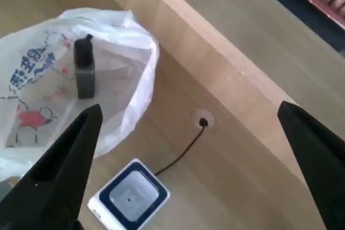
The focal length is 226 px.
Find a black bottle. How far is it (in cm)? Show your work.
Pixel: (84, 67)
Edges: (82, 38), (87, 98)
Span in the image = sqrt((87 - 82)^2 + (98 - 38)^2) = 60 px
Real span: about 12.2 cm
Distance from the camera = focal length * real span / span in the image = 226 * 12.2 / 60 = 46.0 cm
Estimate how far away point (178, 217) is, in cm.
45.0
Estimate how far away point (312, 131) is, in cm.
9.8
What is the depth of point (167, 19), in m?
0.526
